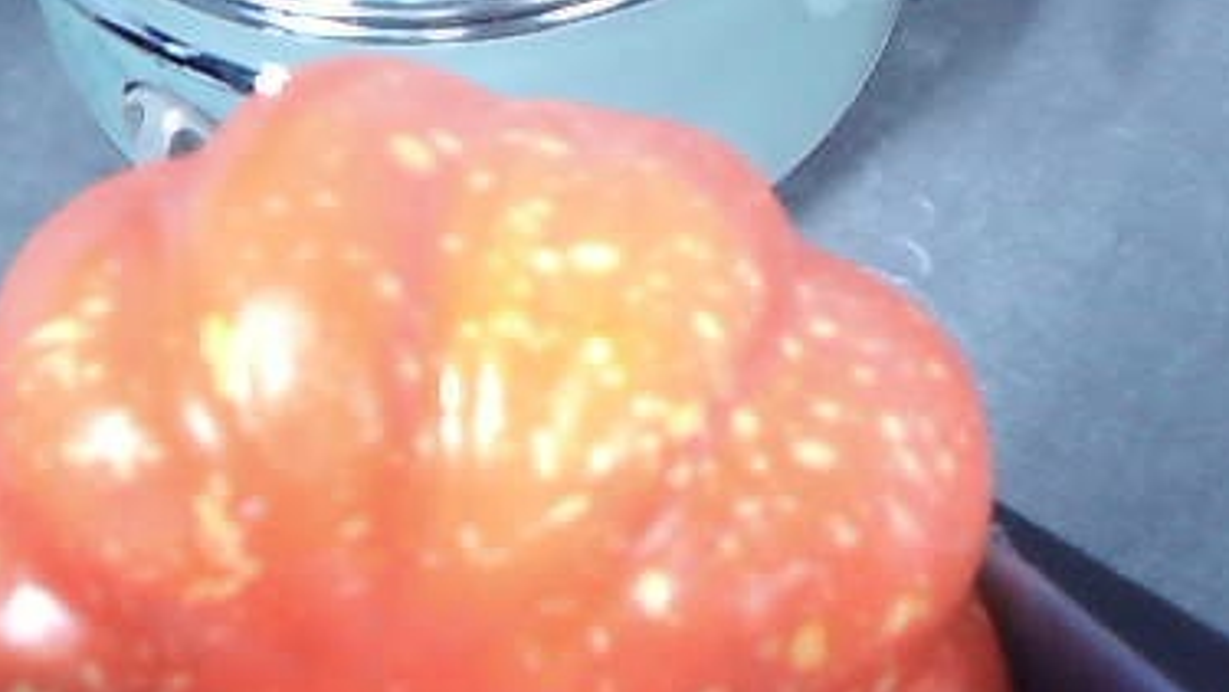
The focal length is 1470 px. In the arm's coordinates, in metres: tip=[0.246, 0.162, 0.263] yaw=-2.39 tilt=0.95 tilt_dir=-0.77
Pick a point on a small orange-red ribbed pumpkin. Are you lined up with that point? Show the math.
Small orange-red ribbed pumpkin: pixel (450, 559)
Going straight down, the gripper lands at: (460, 513)
Error right in the image ≈ 0.003 m
Error up in the image ≈ -0.023 m
Image right, in the arm's axes = (cos(yaw), sin(yaw)) = (cos(-2.39), sin(-2.39)) = (-0.731, -0.683)
Image up, in the arm's axes = (-sin(yaw), cos(yaw)) = (0.683, -0.731)
Move = error right · image right + error up · image up = 0.003 · (-0.731, -0.683) + (-0.023) · (0.683, -0.731) = (-0.018, 0.015) m
Target = tip + move = (0.246, 0.162) + (-0.018, 0.015) = (0.228, 0.177) m
Length of the move = √((-0.018)² + 0.015²) = 0.023 m
Lined up (within 0.02 m)? 0.023 ≥ 0.02, so no
